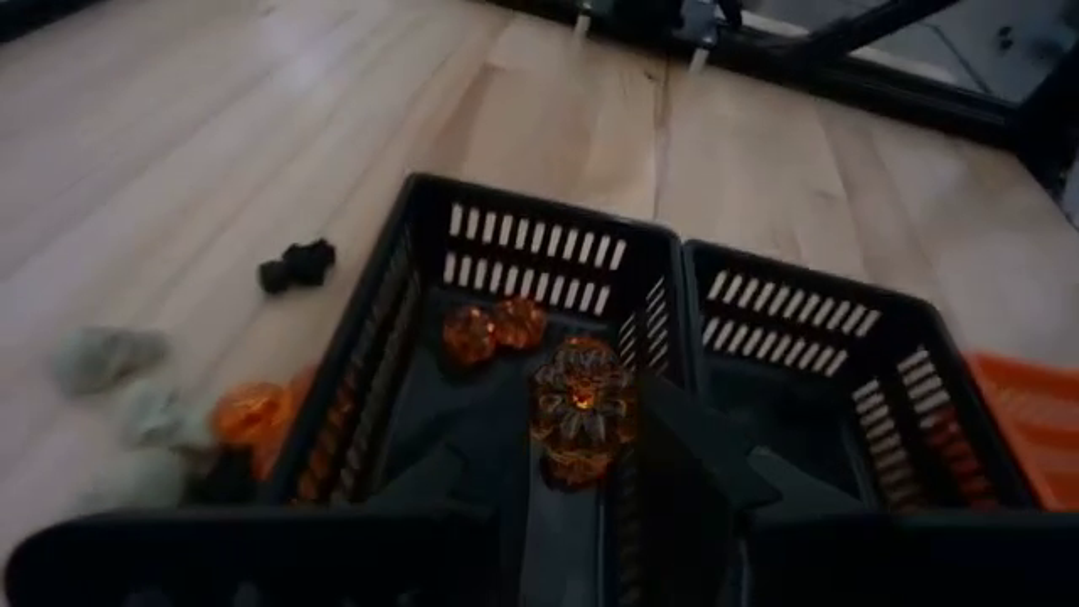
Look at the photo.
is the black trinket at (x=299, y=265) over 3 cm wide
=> No.
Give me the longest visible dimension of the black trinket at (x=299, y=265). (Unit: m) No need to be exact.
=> 0.03 m.
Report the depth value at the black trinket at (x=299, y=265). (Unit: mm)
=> 237 mm.
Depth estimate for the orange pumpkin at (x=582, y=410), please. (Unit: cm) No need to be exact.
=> 11 cm.
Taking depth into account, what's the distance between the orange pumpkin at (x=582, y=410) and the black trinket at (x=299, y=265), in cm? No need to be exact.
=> 18 cm.
